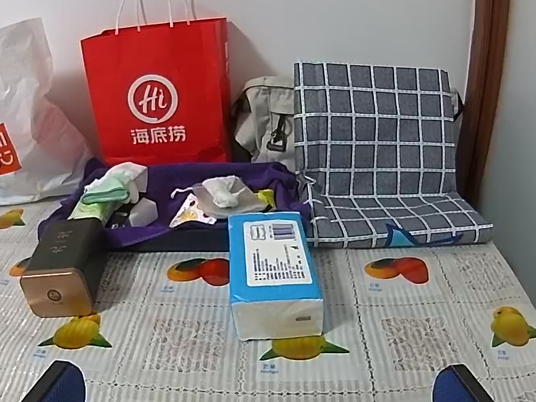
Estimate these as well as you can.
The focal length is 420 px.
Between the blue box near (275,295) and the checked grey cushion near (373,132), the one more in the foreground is the blue box.
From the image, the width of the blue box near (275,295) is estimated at 85mm.
